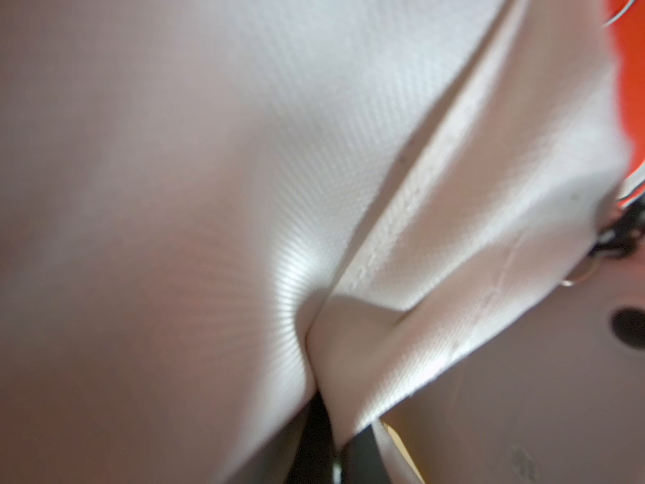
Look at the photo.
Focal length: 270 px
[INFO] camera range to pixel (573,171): 0.059 metres
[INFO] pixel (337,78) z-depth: 0.048 metres
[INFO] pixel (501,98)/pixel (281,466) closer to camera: Pixel (501,98)
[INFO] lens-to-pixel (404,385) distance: 0.079 metres
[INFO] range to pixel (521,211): 0.060 metres
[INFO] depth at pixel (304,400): 0.085 metres
